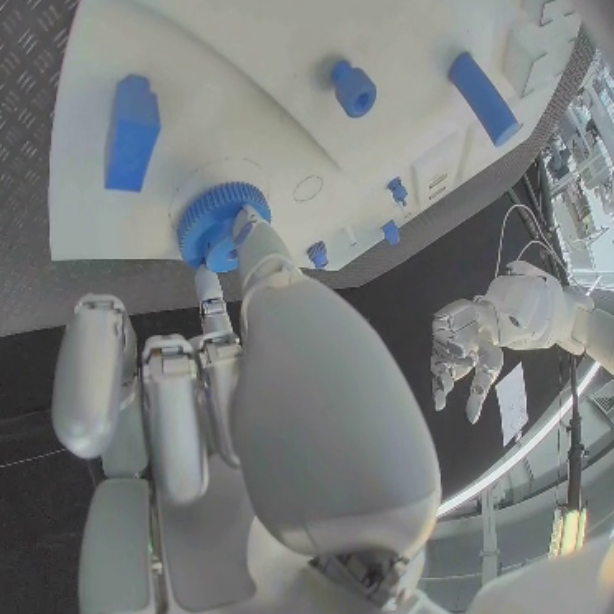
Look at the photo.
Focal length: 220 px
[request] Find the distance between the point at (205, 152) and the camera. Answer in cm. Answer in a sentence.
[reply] The point at (205, 152) is at a depth of 8.4 cm.
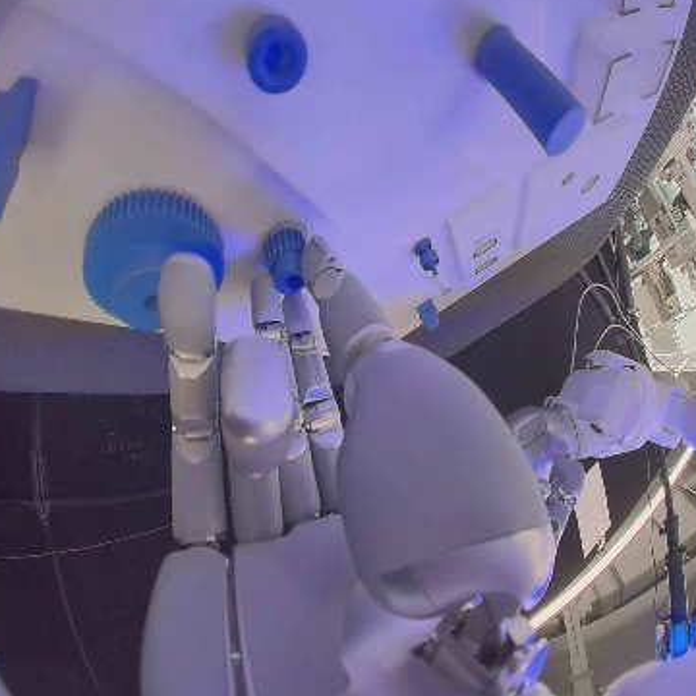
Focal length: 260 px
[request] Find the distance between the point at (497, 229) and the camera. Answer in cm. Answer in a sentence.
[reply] The point at (497, 229) is at a depth of 17.8 cm.
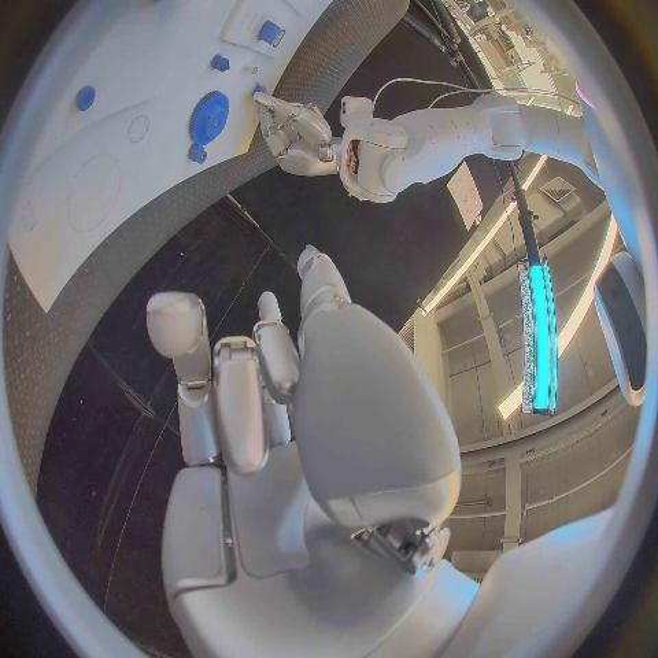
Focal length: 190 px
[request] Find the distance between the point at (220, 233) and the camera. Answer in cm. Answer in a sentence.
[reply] The point at (220, 233) is at a depth of 74.0 cm.
